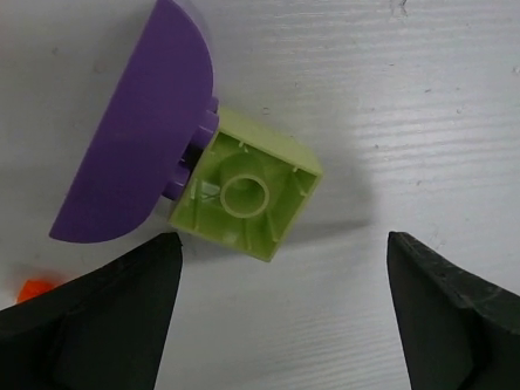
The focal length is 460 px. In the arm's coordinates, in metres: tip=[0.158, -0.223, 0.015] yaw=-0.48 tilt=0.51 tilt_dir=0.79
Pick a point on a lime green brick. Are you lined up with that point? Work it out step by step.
Lime green brick: pixel (243, 184)
Going straight down, the gripper lands at: (278, 232)
Error right in the picture ≈ -0.011 m
Error up in the picture ≈ 0.026 m
Picture right, in the arm's axes = (cos(yaw), sin(yaw)) = (cos(-0.48), sin(-0.48)) = (0.887, -0.462)
Picture up, in the arm's axes = (-sin(yaw), cos(yaw)) = (0.462, 0.887)
Move = error right * picture right + error up * picture up = -0.011 * (0.887, -0.462) + 0.026 * (0.462, 0.887) = (0.002, 0.028) m
Target = tip + move = (0.158, -0.223) + (0.002, 0.028) = (0.160, -0.195) m
Length of the move = sqrt(0.002^2 + 0.028^2) = 0.028 m
Lined up (within 0.02 m)? 0.028 >= 0.02, so no
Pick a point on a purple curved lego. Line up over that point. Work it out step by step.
Purple curved lego: pixel (137, 128)
Going straight down, the gripper lands at: (278, 232)
Error right in the picture ≈ -0.034 m
Error up in the picture ≈ 0.046 m
Picture right, in the arm's axes = (cos(yaw), sin(yaw)) = (cos(-0.48), sin(-0.48)) = (0.887, -0.462)
Picture up, in the arm's axes = (-sin(yaw), cos(yaw)) = (0.462, 0.887)
Move = error right * picture right + error up * picture up = -0.034 * (0.887, -0.462) + 0.046 * (0.462, 0.887) = (-0.009, 0.057) m
Target = tip + move = (0.158, -0.223) + (-0.009, 0.057) = (0.149, -0.166) m
Length of the move = sqrt((-0.009)^2 + 0.057^2) = 0.058 m
Lined up before the move (within 0.02 m)? 0.058 >= 0.02, so no
